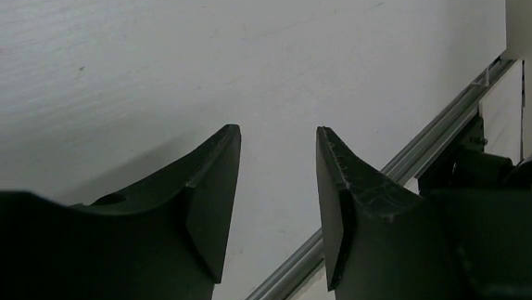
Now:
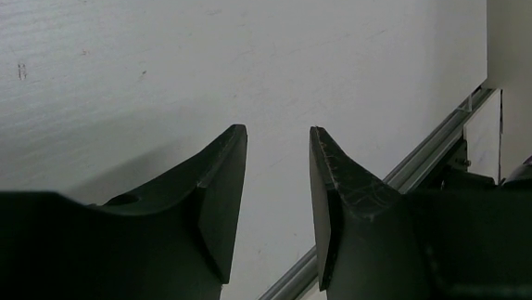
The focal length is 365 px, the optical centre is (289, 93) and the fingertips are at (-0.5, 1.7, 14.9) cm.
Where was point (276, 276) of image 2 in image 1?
[265, 274]
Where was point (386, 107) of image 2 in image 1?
[388, 88]
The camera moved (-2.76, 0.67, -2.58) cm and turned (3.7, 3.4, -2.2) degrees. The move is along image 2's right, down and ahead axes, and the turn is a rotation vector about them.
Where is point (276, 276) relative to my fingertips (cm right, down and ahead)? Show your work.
Same point in image 1: (265, 274)
Lens distortion: small
Corrected for the turn = (265, 274) rotated by (-3.7, -3.4, 2.2) degrees = (234, 304)
Shift in x = 234 - 276 = -42 px
Pixels from centre = 234 - 289 = -55 px
Depth = (focal length × move right - pixels from centre × move ahead) / shift = (365 × (-2.76) - (-55) × (-2.58)) / (-42) = (-1007.4 - 141.9) / (-42) = -1149.3 / (-42) = 27.4 cm
Right of the camera = (x - centre x) × depth / focal length = (276 - 289) × 27.4 / 365 = -1.0 cm
Down from the camera = (y - centre y) × depth / focal length = (276 - 93) × 27.4 / 365 = 13.7 cm
From the fingertips = (right, down, depth) - fingertips = (-1.0, 13.7, 27.4) - (-0.5, 1.7, 14.9) = (-0.5, 12.0, 12.5) cm
Between the fingers? no
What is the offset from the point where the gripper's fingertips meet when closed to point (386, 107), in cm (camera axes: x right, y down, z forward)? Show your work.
Same point in image 1: (388, 88)
Lens distortion: small
Corrected for the turn = (388, 88) rotated by (-3.7, -3.4, 2.2) degrees = (365, 115)
Shift in x = 365 - 386 = -21 px
Pixels from centre = 365 - 289 = 76 px
Depth = (focal length × move right - pixels from centre × move ahead) / shift = (365 × (-2.76) - 76 × (-2.58)) / (-21) = (-1007.4 - (-196.08)) / (-21) = -811.32 / (-21) = 38.6 cm
Right of the camera = (x - centre x) × depth / focal length = (386 - 289) × 38.6 / 365 = 10.3 cm
Down from the camera = (y - centre y) × depth / focal length = (107 - 93) × 38.6 / 365 = 1.5 cm
From the fingertips = (right, down, depth) - fingertips = (10.3, 1.5, 38.6) - (-0.5, 1.7, 14.9) = (10.8, -0.2, 23.7) cm
Between the fingers? no
